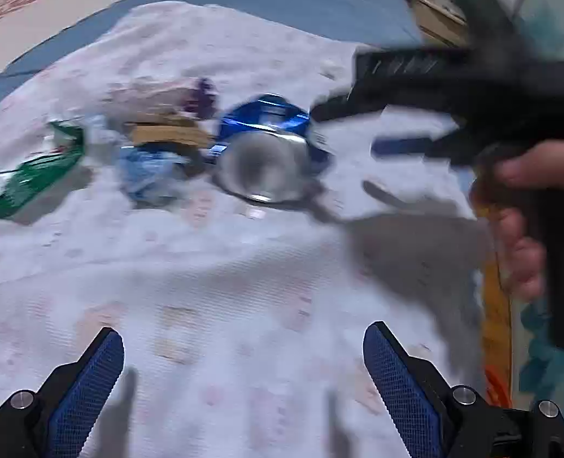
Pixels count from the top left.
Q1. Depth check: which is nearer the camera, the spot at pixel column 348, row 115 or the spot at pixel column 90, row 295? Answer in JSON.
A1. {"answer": "spot at pixel column 90, row 295"}

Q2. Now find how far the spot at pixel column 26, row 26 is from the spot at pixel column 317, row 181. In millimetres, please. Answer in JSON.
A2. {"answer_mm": 637}

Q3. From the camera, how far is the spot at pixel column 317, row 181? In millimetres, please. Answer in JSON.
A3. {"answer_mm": 284}

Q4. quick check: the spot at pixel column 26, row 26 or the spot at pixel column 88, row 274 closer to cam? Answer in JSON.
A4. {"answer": "spot at pixel column 88, row 274"}

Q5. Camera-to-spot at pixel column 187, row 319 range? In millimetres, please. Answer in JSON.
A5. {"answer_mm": 159}

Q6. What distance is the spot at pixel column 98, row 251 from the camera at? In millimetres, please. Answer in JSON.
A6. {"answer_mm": 199}

